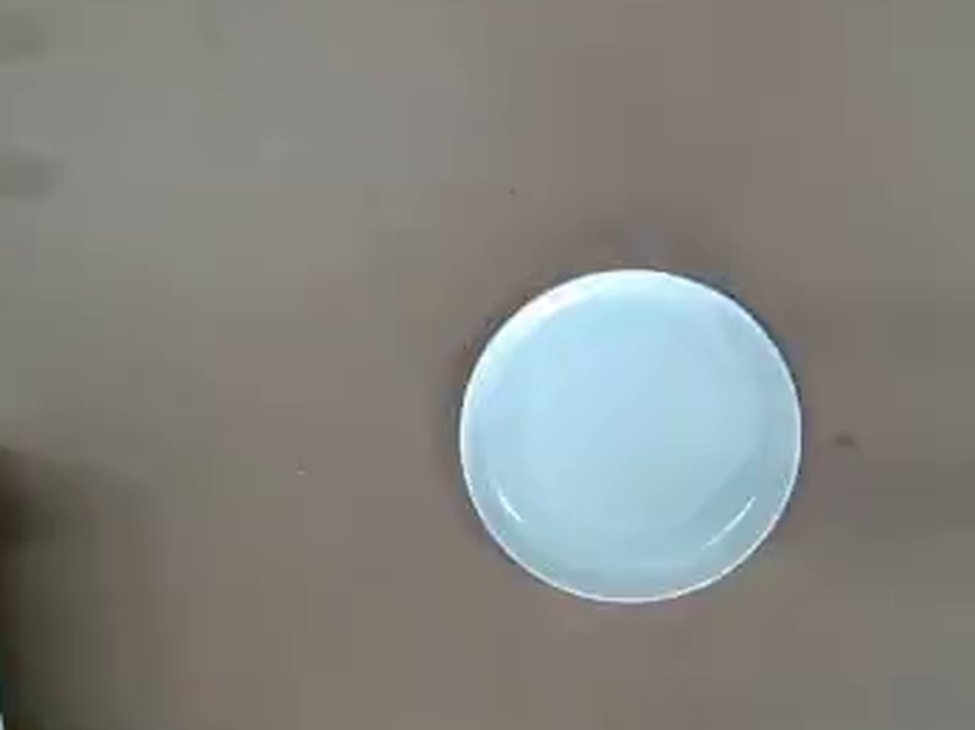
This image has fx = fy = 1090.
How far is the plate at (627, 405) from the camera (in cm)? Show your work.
True size ≈ 18.3 cm
Edges: (462, 436), (799, 436)
Apparent size = 799 - 462 = 337 px
Depth = focal length * true size / apparent size = 1090 * 18.3 / 337 = 59.2 cm
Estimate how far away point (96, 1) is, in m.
0.575
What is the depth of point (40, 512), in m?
0.632
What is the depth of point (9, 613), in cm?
64.5
